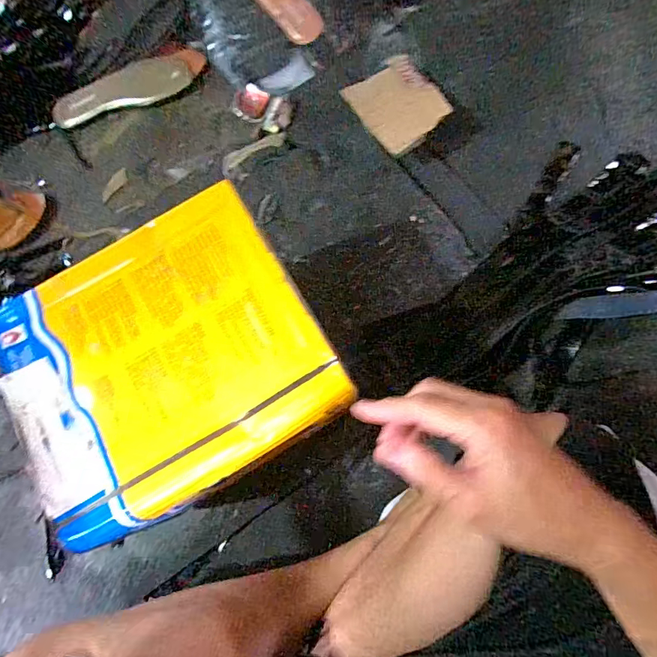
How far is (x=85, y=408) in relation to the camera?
13.93 inches

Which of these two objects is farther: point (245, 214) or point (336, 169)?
point (336, 169)

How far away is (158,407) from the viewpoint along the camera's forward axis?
352 millimetres

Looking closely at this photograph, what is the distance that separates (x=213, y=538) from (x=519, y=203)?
0.629 metres

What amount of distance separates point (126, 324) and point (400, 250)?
14.89 inches

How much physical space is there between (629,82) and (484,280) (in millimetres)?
427

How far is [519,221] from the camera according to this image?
61.0cm

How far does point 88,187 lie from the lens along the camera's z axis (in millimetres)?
753

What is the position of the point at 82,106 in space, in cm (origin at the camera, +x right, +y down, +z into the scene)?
(-47.1, -42.3, 80.7)

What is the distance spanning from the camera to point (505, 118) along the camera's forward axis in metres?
0.691

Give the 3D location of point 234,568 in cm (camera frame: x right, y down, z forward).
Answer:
(-11.7, 29.9, 52.7)

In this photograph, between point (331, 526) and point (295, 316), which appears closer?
point (295, 316)

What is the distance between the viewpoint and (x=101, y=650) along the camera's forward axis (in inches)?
14.05

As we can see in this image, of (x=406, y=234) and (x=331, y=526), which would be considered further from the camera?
(x=406, y=234)

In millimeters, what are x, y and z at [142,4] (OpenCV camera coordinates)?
(-357, -622, 809)

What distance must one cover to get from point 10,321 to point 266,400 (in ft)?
0.780

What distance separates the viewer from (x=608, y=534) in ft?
0.782

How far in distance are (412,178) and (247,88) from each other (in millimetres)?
347

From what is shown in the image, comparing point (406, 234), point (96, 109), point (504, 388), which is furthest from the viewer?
point (96, 109)

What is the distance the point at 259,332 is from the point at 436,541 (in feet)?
0.775

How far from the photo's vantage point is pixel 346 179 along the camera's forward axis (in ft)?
2.149

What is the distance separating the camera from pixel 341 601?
43.5cm

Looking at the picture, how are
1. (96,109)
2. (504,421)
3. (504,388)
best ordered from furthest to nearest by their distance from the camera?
1. (96,109)
2. (504,388)
3. (504,421)
